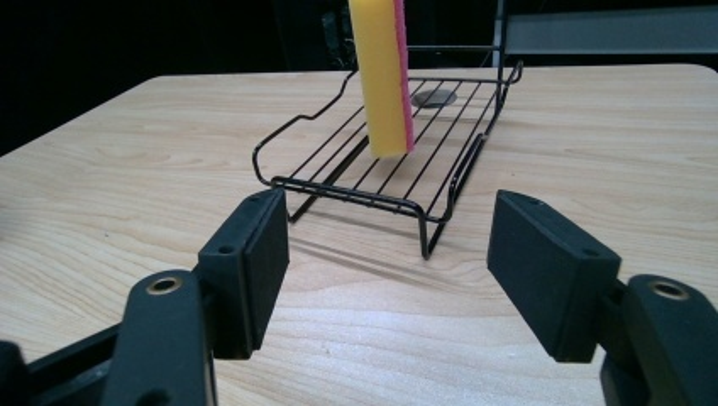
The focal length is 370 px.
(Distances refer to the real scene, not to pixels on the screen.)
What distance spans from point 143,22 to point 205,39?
0.217m

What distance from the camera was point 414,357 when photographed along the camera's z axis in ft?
0.596

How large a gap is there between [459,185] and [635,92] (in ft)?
0.697

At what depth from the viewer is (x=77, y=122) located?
1.826ft

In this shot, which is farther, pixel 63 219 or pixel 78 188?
pixel 78 188

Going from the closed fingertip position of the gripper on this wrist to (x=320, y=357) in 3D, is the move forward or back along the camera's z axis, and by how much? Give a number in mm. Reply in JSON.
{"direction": "forward", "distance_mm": 78}

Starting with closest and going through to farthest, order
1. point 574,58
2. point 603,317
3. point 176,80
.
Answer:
point 603,317
point 176,80
point 574,58

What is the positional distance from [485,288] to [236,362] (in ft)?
0.465

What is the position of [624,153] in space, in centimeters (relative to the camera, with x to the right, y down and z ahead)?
(19.9, -3.7, 27.3)

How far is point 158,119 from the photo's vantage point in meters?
0.507

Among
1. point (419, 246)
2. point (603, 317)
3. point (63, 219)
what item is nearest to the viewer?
point (603, 317)

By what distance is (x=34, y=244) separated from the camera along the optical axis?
0.324 meters

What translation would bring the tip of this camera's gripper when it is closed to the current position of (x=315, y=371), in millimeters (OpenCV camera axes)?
(-30, 79, 73)

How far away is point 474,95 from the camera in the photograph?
392mm

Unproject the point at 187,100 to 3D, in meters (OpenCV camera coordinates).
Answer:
(-0.254, -0.151, 0.543)

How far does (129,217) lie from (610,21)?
1602 mm

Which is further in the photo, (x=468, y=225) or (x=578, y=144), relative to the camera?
(x=578, y=144)

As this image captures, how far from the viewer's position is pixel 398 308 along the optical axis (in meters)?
0.205

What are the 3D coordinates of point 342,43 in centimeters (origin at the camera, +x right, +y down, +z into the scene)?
(-7.6, -78.5, 180.4)

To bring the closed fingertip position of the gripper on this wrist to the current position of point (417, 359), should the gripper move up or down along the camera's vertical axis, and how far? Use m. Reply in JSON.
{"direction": "down", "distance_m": 0.071}

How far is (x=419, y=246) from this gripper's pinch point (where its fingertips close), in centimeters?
13.1

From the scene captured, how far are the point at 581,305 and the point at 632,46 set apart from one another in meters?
1.661

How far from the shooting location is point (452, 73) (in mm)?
443

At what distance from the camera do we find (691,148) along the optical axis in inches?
10.42

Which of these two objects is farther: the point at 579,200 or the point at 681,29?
the point at 681,29

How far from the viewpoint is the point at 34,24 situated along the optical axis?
3.290ft

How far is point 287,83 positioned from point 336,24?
1.402 m
